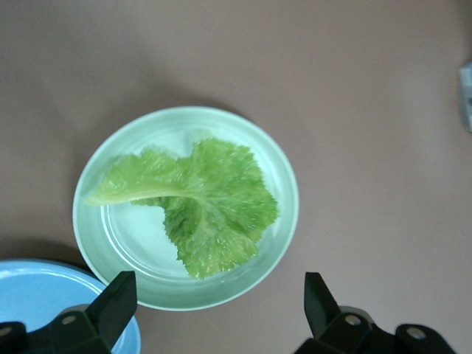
For my lab report, what is the width of the plate seen at (120,237)? Round it.
20 cm
Compute the norm of the vector from the lettuce seen at (214,197) to the plate seen at (120,237). Round it.
9 cm
Where along the depth axis is the lettuce seen at (214,197), counting from the camera? Round it.
26 cm
From where this photo was taken, how far away is the plate seen at (120,237)? Round it.
26 cm
